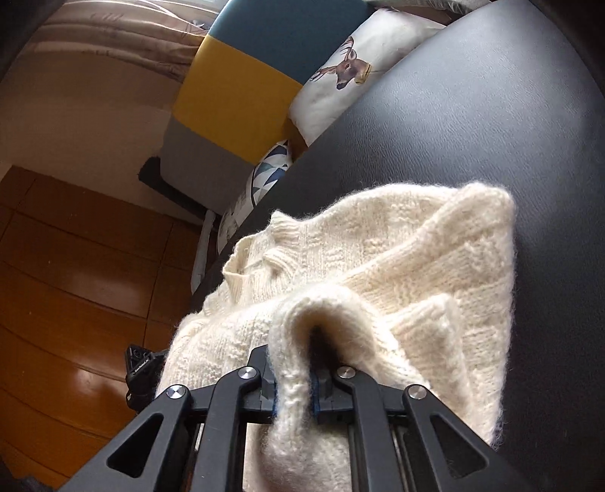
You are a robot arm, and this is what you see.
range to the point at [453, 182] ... 10 centimetres
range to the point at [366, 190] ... 17 centimetres
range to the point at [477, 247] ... 9 centimetres
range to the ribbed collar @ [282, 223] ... 20 centimetres
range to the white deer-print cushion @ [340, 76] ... 41 centimetres
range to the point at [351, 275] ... 14 centimetres
